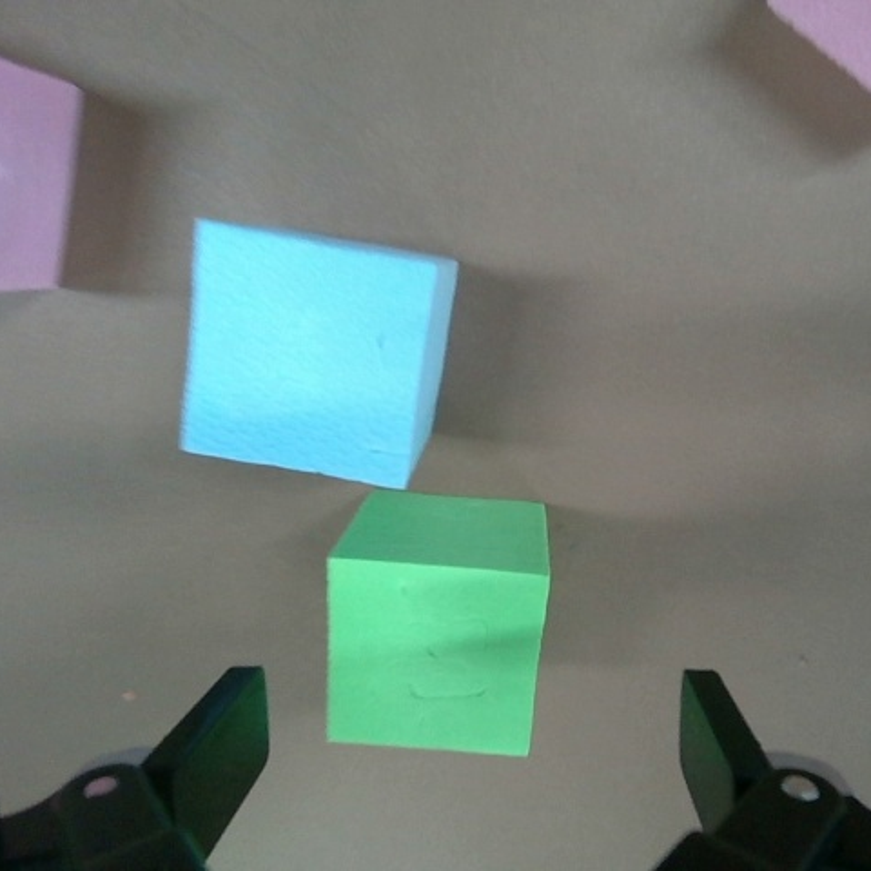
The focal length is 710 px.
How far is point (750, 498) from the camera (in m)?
0.252
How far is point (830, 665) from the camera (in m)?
0.269
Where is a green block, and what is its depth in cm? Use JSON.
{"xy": [436, 597], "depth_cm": 19.5}
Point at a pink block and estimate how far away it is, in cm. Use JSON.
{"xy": [6, 118], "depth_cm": 18.9}
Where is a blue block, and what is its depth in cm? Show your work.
Pixel: (316, 334)
Endpoints: (290, 466), (329, 239)
Span in the image = sqrt((329 - 290)**2 + (466 - 239)**2) = 230 px
Real span ~ 5.9 cm
Distance from the camera = focal length * real span / span in the image = 710 * 5.9 / 230 = 18.2 cm
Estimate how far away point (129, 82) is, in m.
0.217
